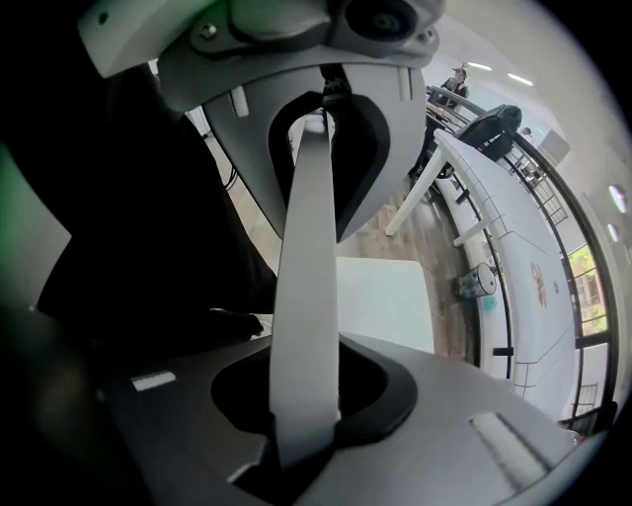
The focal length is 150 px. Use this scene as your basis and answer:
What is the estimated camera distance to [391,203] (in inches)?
46.62

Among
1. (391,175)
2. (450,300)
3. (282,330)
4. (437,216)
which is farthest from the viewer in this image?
(437,216)

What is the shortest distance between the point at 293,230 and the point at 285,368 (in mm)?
51

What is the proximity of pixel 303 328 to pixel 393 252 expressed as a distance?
1098mm

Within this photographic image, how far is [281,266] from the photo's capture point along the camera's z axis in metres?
0.055

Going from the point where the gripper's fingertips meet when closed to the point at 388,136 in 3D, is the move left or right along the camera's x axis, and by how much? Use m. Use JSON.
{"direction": "right", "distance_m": 0.039}

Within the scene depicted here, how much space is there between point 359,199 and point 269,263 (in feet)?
3.063

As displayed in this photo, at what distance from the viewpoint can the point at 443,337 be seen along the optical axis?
0.744 m

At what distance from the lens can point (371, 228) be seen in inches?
41.95

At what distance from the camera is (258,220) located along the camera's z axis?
3.544 feet

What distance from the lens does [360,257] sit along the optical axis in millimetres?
971

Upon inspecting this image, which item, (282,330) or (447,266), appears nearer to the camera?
(282,330)

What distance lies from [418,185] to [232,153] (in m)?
0.879

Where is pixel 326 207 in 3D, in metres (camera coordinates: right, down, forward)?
(0.005, -0.024, 0.069)

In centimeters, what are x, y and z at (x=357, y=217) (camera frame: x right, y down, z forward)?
(2.6, -2.4, 8.9)

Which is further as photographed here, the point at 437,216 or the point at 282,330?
the point at 437,216

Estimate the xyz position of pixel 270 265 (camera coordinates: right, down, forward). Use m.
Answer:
(-0.295, 0.058, 0.945)

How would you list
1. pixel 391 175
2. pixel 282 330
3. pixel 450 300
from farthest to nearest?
1. pixel 450 300
2. pixel 391 175
3. pixel 282 330

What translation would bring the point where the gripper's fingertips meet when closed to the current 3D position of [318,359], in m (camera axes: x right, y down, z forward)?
(0.008, -0.021, -0.065)

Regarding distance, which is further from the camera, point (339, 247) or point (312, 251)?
point (339, 247)

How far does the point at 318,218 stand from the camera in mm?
66

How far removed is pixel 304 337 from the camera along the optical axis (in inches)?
1.73

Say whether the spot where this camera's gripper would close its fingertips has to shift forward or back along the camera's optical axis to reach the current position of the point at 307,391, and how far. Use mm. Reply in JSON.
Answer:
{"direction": "back", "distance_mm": 71}

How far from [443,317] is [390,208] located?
0.942 meters

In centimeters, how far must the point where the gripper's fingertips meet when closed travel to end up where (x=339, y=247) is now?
91.7

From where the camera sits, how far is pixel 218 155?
1476 mm

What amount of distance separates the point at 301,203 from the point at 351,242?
98.2 centimetres
